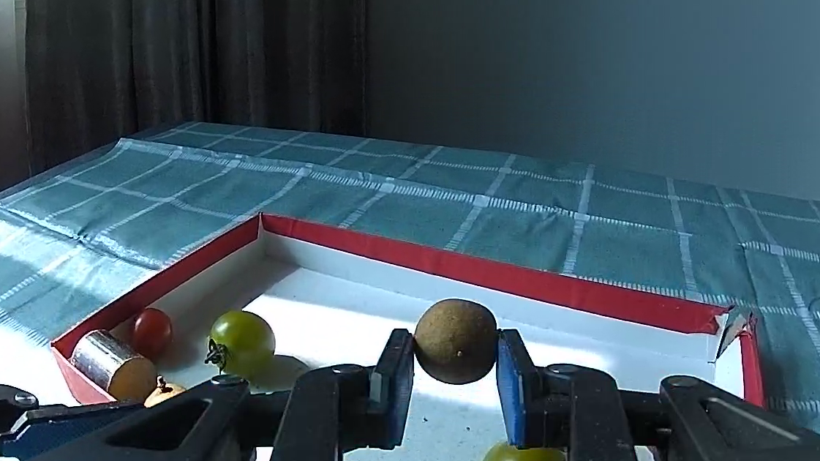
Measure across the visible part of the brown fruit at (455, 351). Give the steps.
Actual size ≈ 2.2 cm
Endpoints: (455, 298), (455, 385)
Size in pixels = 385 − 298 = 87 px
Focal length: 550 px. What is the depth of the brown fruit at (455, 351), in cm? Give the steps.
Depth = focal length × actual size / size in pixels = 550 × 2.2 / 87 = 13.9 cm
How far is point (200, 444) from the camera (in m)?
0.065
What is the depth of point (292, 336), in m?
0.294
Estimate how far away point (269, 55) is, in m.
1.166
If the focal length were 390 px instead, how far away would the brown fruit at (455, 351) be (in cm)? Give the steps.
Depth = focal length × actual size / size in pixels = 390 × 2.2 / 87 = 9.9 cm
